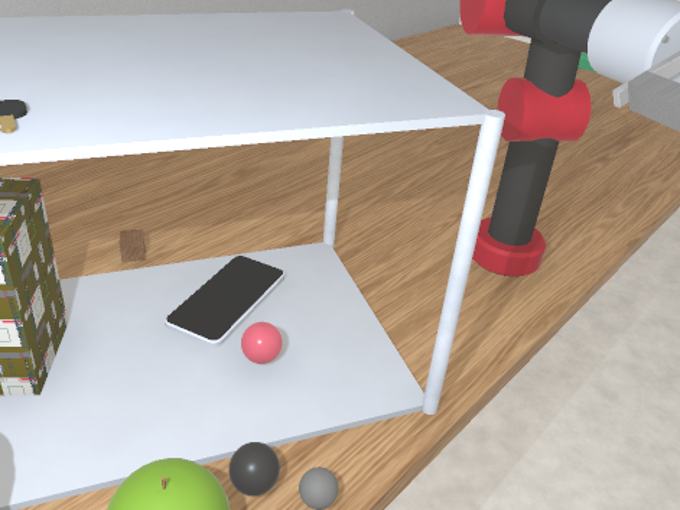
how far apart the key at <5, 113> and the phone at <224, 301>
I need it in cm. Answer: 34.5 centimetres
If you measured straight from pixel <350, 405> to the ball at <262, 343> with a ruler, what would you get in cm? Answer: 9.8 centimetres
What's the distance to the ball at <262, 343> from the camera position in cm? Answer: 58.7 centimetres
Find the distance between the key at <5, 113> and the camera. I need it in cm. Answer: 36.1 centimetres
Say the depth of the phone at <224, 301>. I need it in cm. Answer: 67.1 centimetres
Estimate depth: pixel <197, 383>. I need it in cm. Answer: 58.4 centimetres
